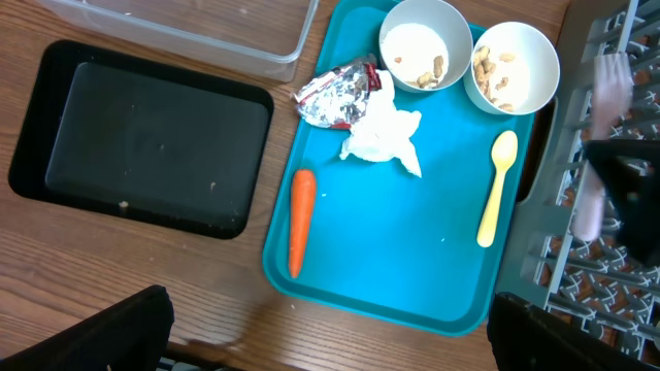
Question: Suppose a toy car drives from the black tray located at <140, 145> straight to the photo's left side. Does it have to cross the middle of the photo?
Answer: no

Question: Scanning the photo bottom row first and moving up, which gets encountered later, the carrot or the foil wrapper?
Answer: the foil wrapper

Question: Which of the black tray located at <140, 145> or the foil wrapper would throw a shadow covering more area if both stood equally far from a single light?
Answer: the black tray

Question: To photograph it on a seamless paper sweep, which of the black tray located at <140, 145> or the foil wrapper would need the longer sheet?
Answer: the black tray

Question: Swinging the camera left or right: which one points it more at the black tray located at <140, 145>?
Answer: left

